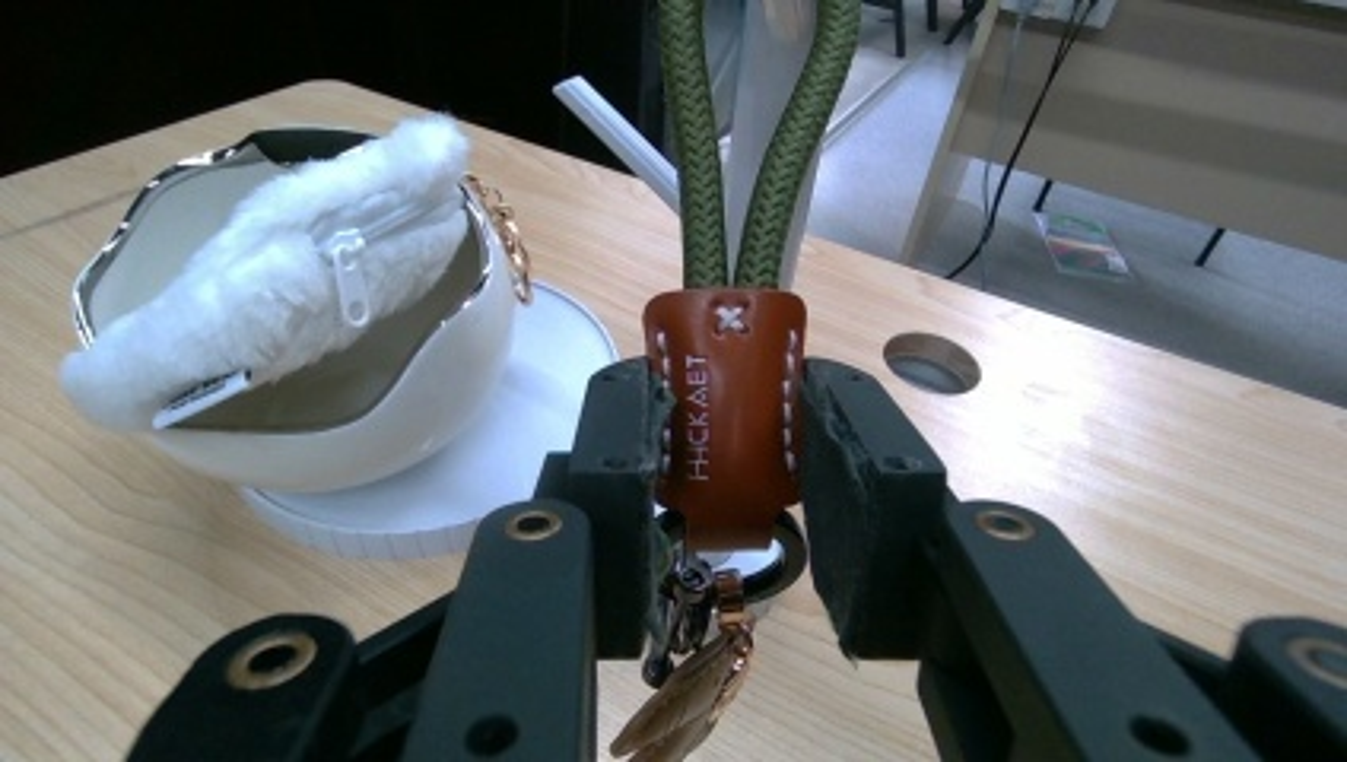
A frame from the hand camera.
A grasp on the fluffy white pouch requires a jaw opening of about 40 millimetres.
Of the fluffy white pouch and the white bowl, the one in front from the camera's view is the fluffy white pouch.
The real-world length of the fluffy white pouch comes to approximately 114 millimetres.
